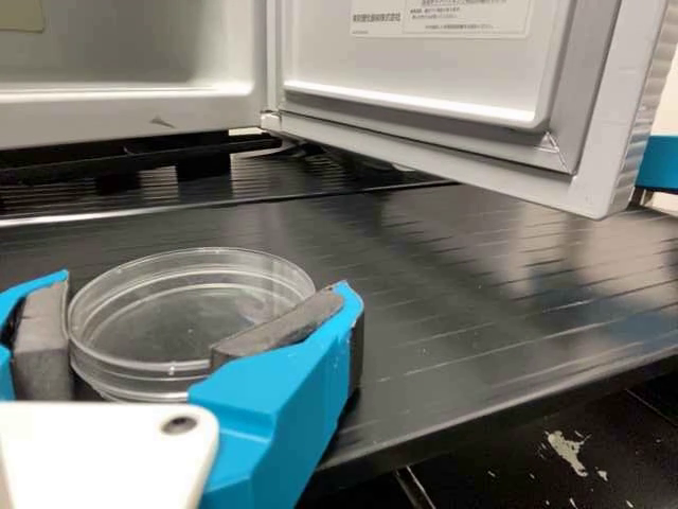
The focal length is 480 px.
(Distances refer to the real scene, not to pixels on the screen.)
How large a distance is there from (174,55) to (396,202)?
0.339 m

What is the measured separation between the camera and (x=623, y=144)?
0.223m

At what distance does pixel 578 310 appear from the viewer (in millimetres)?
235

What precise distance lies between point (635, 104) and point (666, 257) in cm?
13.5

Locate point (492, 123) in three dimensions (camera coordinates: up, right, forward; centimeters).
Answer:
(7.1, 8.8, 26.7)

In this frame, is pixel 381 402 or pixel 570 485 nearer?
pixel 381 402

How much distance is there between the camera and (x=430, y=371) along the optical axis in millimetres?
185

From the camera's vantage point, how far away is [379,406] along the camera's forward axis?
16.6cm

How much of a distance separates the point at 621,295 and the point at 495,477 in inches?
6.64

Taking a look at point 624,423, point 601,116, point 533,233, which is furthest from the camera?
point 624,423

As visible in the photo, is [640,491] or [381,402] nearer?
[381,402]

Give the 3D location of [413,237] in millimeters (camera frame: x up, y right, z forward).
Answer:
(9, 52, 315)

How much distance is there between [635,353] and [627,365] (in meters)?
0.010

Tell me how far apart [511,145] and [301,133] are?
0.730ft

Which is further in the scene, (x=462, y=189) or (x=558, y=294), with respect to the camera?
(x=462, y=189)

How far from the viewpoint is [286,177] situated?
1.468 feet

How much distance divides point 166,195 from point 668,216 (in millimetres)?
403

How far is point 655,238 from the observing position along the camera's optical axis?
333 mm

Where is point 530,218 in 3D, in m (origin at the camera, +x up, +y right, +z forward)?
(0.023, 0.145, 0.357)

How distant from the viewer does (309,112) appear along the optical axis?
1.376 feet

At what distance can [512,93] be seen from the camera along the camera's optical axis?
260 millimetres

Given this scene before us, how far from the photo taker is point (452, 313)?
0.745ft

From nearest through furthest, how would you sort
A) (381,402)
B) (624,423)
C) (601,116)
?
(381,402)
(601,116)
(624,423)
